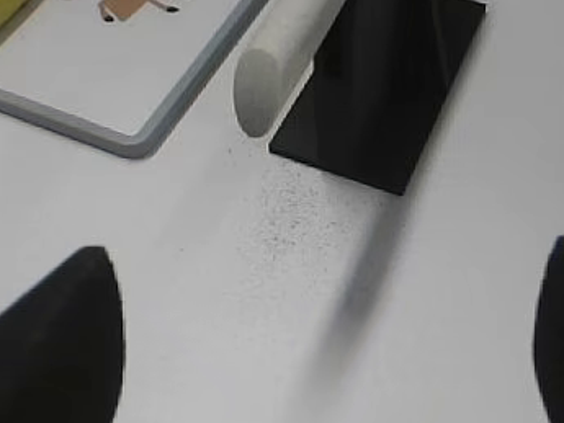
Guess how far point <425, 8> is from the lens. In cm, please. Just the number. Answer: 39.9
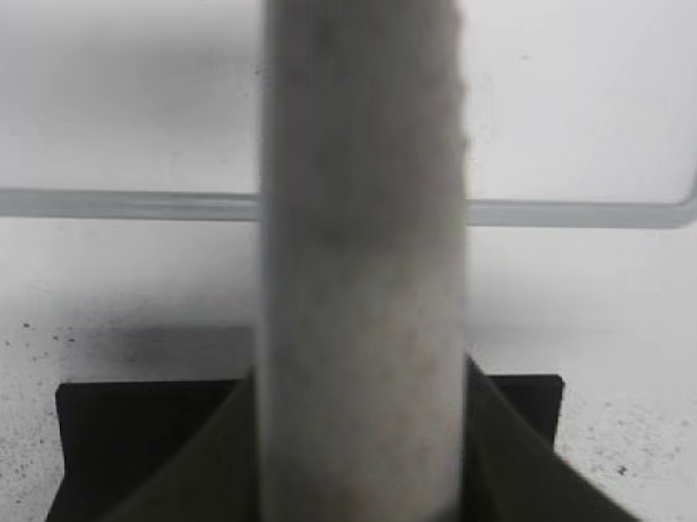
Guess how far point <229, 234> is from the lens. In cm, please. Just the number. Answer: 21.3
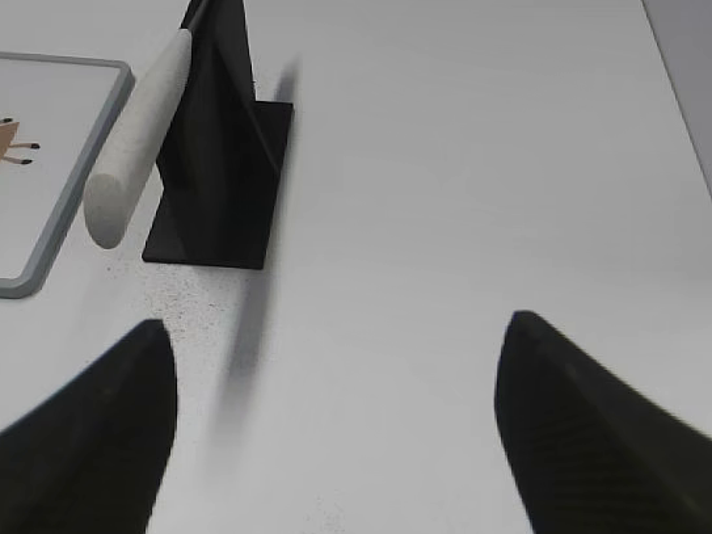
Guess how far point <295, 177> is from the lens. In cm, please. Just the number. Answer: 45.6
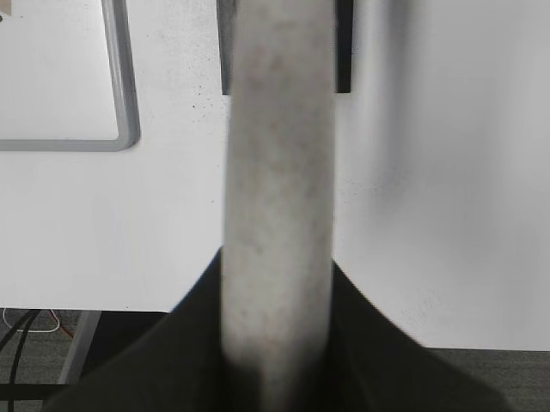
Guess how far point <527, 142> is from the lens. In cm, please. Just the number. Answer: 26.1
